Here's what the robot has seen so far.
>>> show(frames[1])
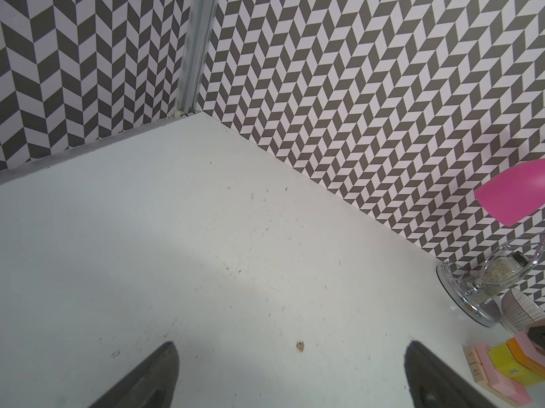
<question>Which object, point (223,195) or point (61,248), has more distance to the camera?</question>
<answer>Point (223,195) is deeper.</answer>
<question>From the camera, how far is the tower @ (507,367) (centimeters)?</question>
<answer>29.2 cm or so.</answer>
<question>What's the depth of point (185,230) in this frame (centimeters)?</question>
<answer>Depth: 28.5 cm.</answer>
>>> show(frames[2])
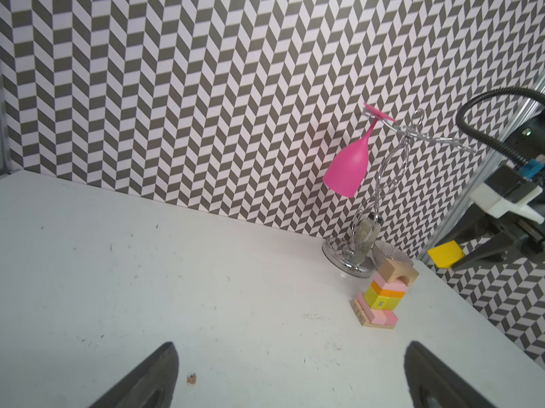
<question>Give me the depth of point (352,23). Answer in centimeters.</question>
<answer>52.2 cm.</answer>
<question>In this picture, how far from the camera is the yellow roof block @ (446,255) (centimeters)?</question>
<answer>Somewhere near 32.0 cm.</answer>
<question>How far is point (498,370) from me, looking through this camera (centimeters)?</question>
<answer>Roughly 41.0 cm from the viewpoint.</answer>
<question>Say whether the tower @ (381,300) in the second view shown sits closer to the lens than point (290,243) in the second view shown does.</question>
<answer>Yep</answer>
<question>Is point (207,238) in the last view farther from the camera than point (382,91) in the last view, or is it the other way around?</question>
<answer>Point (382,91) in the last view is deeper.</answer>
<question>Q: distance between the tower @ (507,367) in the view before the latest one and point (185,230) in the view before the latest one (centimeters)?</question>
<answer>Around 48.6 cm.</answer>
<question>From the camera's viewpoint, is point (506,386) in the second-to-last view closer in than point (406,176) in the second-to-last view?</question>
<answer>Yep</answer>
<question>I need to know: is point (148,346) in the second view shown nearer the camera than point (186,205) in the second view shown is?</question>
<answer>Yep</answer>
